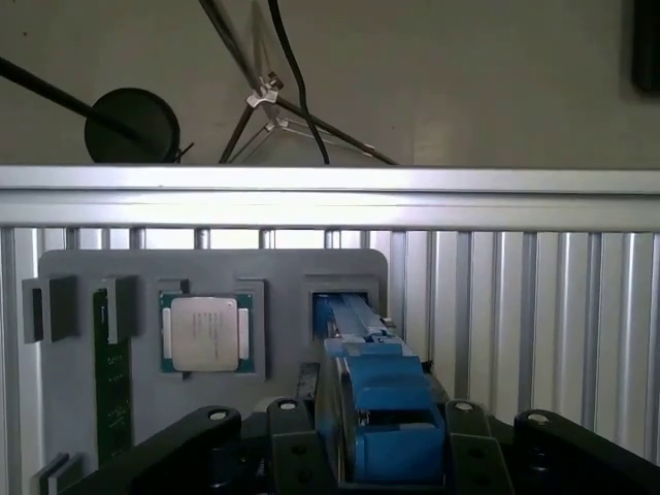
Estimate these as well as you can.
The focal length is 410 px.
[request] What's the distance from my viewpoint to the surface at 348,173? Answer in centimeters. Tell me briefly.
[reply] The distance between the lens and the surface at 348,173 is 25.6 centimeters.
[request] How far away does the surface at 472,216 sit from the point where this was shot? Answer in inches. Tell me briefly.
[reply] Seen from the camera, the surface at 472,216 lies at a depth of 10.1 inches.
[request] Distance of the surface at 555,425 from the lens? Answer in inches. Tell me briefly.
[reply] From the viewpoint of this photo, the surface at 555,425 is 4.2 inches away.
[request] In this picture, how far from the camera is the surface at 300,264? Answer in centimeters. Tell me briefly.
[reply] The surface at 300,264 appears at a camera distance of 24.6 centimeters.
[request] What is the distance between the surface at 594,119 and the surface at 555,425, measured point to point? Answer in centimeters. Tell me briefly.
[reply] The straight-line distance between the surface at 594,119 and the surface at 555,425 is 121.9 centimeters.
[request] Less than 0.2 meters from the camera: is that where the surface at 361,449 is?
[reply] Yep
